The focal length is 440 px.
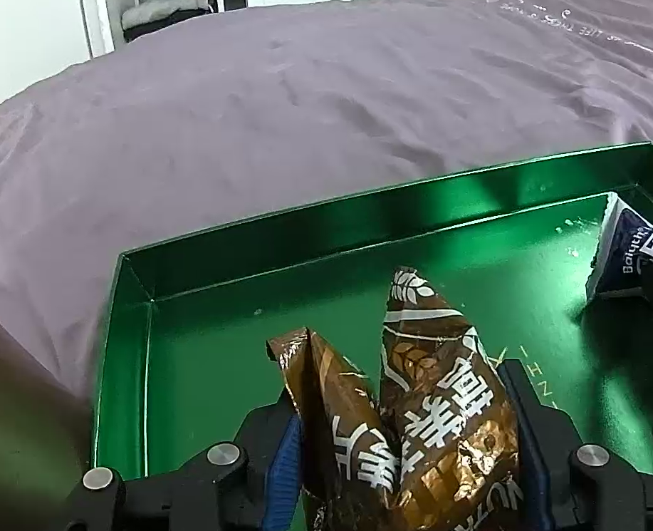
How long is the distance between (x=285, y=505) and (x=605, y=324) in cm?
16.6

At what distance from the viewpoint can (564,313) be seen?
0.586 feet

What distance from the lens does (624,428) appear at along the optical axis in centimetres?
13.1

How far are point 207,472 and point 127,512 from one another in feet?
0.06

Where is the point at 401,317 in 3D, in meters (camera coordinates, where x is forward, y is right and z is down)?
(0.104, 0.018, 0.013)

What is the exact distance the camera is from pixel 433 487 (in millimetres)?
69

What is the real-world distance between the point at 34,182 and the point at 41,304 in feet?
0.62

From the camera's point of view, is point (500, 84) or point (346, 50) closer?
point (500, 84)

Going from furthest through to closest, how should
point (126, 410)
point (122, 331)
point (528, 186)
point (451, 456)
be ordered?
point (528, 186), point (122, 331), point (126, 410), point (451, 456)

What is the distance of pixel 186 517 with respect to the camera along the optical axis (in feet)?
0.19

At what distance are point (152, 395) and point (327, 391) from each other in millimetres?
124

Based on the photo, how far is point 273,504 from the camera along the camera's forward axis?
68 mm

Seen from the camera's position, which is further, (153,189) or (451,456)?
(153,189)

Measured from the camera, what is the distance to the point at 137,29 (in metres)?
1.27

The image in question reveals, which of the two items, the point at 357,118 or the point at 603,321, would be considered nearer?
the point at 603,321

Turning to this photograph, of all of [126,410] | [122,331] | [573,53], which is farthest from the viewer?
[573,53]

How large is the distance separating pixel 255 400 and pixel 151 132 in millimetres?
288

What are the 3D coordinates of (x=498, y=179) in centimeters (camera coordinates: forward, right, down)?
(22.1, 9.1, -4.6)

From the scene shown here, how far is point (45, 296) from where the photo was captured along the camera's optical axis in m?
0.22

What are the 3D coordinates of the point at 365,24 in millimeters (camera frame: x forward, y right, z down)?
(589, 46, -359)

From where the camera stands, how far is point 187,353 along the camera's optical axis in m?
0.20

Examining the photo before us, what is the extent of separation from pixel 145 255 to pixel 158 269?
1.0 cm

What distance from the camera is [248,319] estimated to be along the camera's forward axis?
0.20 metres
